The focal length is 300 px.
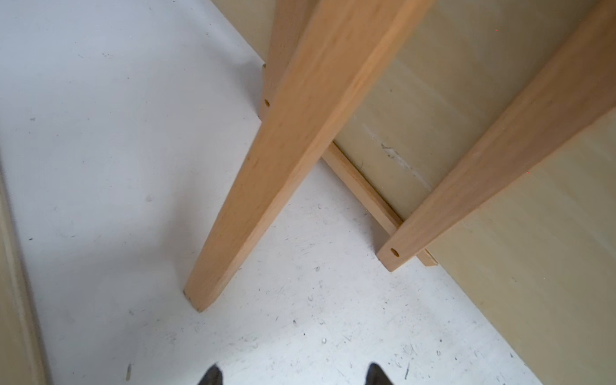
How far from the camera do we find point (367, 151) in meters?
0.192

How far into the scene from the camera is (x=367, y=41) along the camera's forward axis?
0.071 meters

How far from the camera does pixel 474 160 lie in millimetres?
128

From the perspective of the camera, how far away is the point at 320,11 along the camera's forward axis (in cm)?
7.3

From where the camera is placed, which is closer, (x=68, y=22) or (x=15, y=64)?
(x=15, y=64)

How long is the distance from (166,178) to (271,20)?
12.8 cm

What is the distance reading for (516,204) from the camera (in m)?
0.132

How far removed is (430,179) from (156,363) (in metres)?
0.188

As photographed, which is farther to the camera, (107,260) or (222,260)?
(107,260)

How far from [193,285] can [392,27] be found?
16.7 cm

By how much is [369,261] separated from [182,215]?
0.151 m

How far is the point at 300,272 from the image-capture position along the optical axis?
226 millimetres

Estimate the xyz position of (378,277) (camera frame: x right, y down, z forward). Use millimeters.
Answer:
(57, 65, 245)

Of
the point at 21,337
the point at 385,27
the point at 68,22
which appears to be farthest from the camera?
the point at 68,22

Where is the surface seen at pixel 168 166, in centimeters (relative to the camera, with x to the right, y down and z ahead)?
(-10.9, -1.8, 22.8)

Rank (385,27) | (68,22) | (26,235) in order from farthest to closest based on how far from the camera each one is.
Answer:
(68,22) > (26,235) > (385,27)

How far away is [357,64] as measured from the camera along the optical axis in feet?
0.243

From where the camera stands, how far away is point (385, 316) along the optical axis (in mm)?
232

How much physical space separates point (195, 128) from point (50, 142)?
0.101m

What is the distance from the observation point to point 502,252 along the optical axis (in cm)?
15.1

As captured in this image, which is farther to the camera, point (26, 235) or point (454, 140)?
point (26, 235)

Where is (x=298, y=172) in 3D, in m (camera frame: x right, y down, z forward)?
(-0.004, -0.006, 0.101)

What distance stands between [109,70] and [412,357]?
1.064 ft
